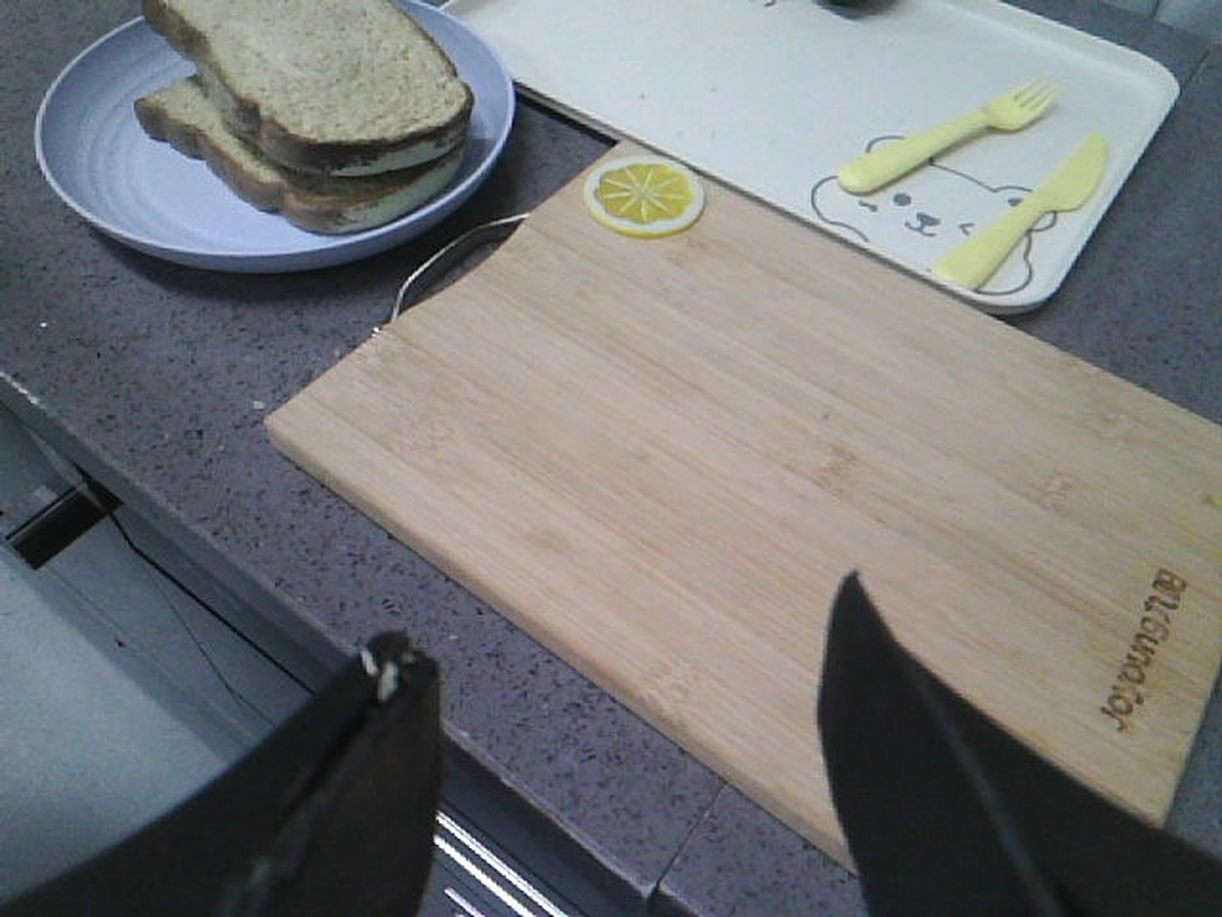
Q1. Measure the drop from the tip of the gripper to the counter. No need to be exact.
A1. 20 cm

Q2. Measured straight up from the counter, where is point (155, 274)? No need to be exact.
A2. 0 cm

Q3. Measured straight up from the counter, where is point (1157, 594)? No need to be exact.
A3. 2 cm

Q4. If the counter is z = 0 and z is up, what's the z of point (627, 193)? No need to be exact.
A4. 2 cm

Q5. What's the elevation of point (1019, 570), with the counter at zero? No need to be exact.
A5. 2 cm

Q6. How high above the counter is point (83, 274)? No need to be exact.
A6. 0 cm

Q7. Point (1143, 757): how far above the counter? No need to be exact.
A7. 2 cm

